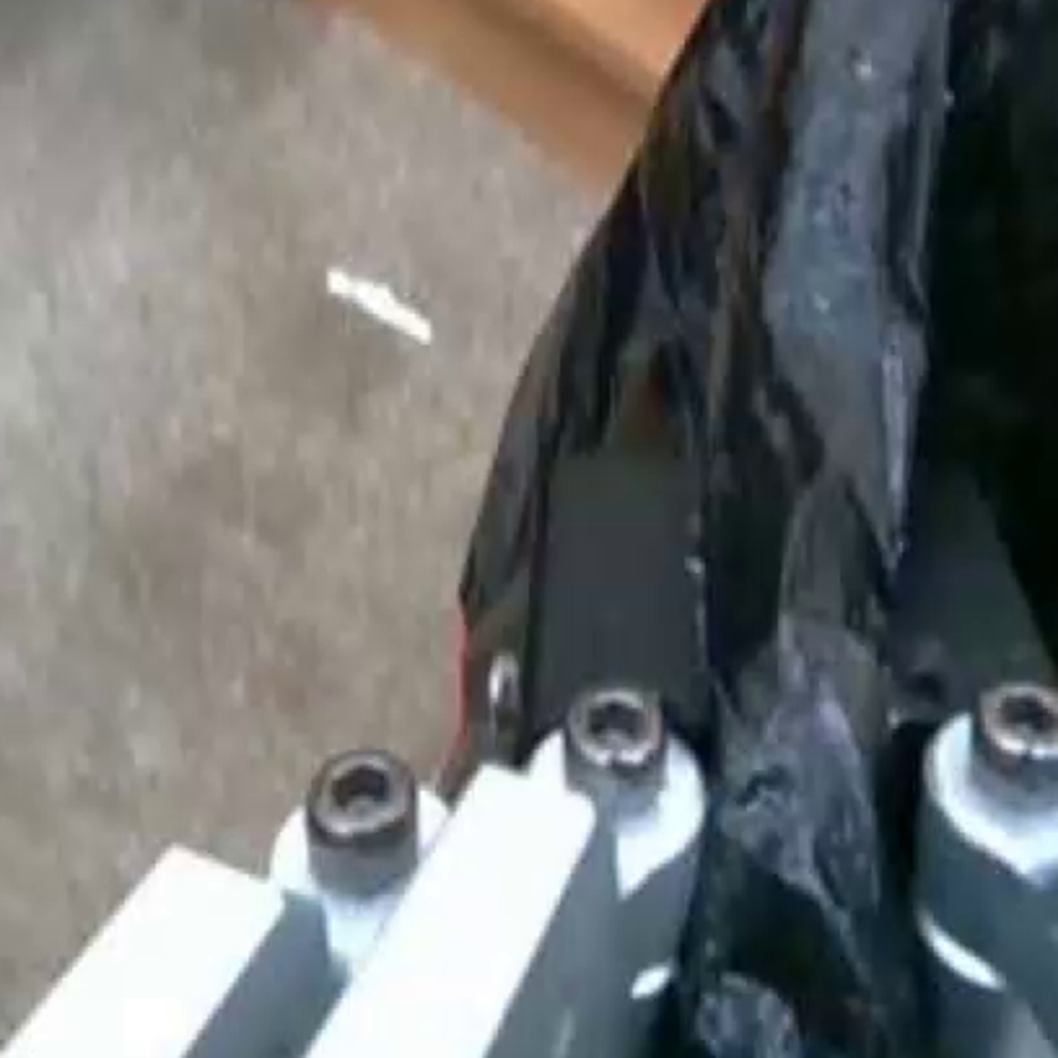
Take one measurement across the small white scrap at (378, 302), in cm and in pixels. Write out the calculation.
Real span ≈ 4.9 cm
Edge pixels: (325, 273), (432, 331)
Span in pixels = √((432 - 325)² + (331 - 273)²) = 122 px
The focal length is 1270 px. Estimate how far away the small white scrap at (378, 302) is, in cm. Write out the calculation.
Depth = focal length · real span / span in pixels = 1270 · 4.9 / 122 = 51.0 cm
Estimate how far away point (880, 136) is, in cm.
11.1
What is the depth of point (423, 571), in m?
0.481
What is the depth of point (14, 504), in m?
0.440
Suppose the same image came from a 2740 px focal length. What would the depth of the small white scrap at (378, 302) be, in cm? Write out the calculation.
Depth = focal length · real span / span in pixels = 2740 · 4.9 / 122 = 110.0 cm
